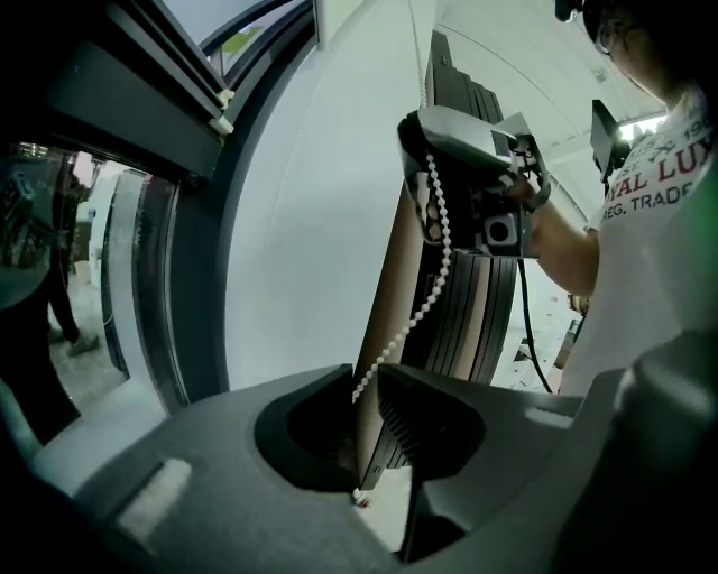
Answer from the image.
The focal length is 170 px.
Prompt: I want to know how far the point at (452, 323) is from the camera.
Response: about 45.5 centimetres

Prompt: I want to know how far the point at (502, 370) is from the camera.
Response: about 103.0 centimetres

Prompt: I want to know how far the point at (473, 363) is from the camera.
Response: about 48.7 centimetres

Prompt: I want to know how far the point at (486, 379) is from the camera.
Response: about 50.5 centimetres

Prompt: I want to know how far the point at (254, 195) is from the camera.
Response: about 22.1 centimetres

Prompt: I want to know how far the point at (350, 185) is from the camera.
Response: about 23.4 centimetres

